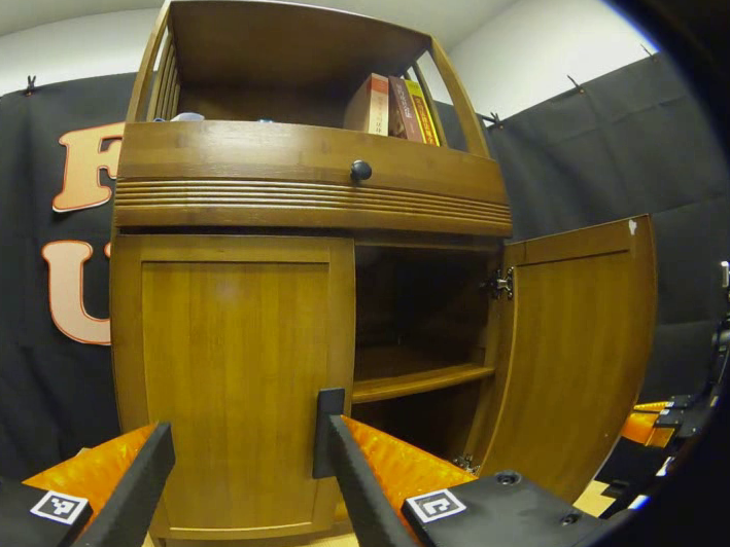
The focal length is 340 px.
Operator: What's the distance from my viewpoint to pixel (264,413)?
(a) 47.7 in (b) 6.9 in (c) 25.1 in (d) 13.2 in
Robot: d
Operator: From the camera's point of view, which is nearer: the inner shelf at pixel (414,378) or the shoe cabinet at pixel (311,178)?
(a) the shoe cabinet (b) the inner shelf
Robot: a
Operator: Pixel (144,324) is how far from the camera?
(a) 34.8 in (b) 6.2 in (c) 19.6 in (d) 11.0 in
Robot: d
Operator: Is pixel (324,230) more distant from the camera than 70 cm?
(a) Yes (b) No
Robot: b
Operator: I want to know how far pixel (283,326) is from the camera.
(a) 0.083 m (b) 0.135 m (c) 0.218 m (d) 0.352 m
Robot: d
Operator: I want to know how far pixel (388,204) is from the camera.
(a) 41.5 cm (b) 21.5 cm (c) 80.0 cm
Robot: a
